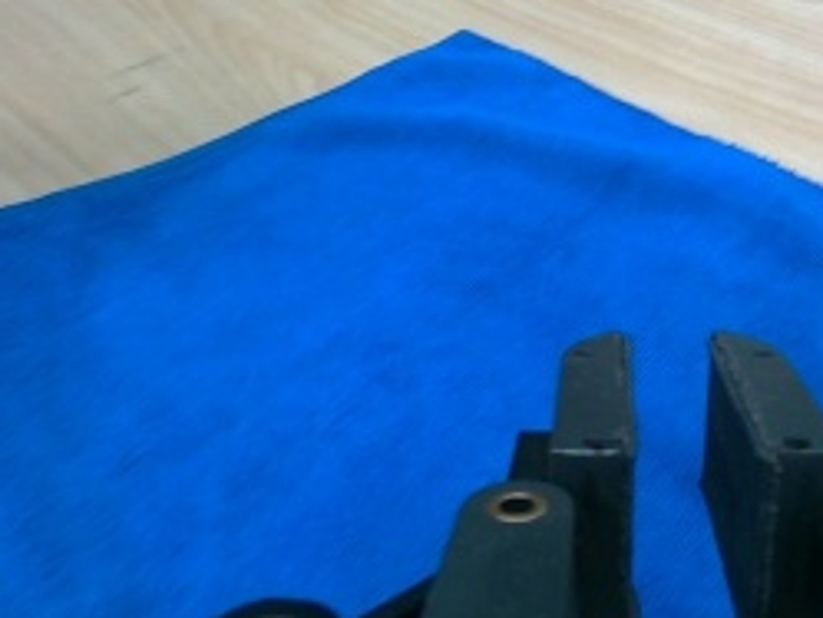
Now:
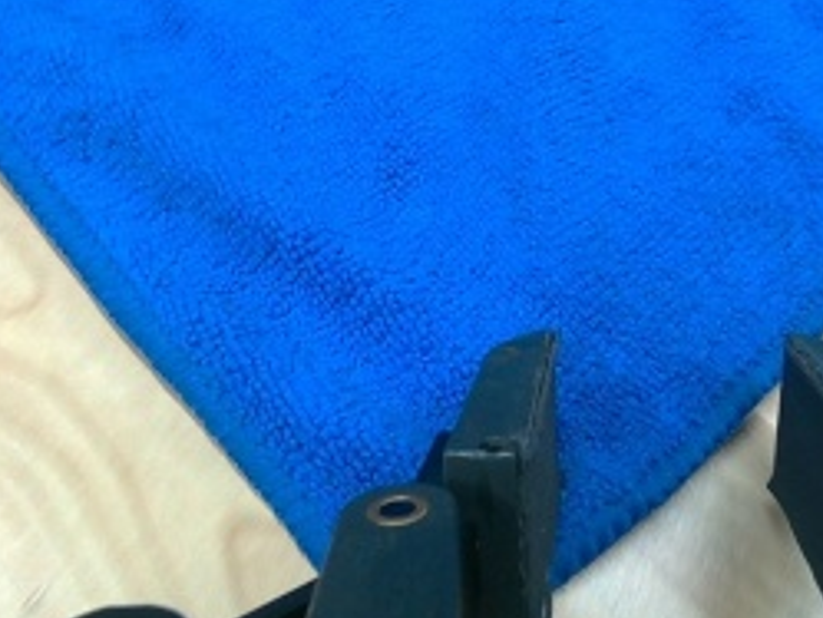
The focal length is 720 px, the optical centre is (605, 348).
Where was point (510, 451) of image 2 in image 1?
on the gripper
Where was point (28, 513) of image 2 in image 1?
out of view
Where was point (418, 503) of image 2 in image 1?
on the gripper
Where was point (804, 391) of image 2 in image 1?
on the gripper
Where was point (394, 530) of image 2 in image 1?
on the gripper
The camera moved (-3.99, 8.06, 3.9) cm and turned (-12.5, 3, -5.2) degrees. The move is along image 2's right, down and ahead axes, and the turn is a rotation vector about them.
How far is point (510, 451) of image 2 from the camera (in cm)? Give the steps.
Match in image 1: it moves with the camera, so can't triangulate
Estimated depth ≈ 7.1 cm
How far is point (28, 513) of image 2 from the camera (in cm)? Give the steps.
Match in image 1: out of view, so can't triangulate
Estimated depth ≈ 10.3 cm
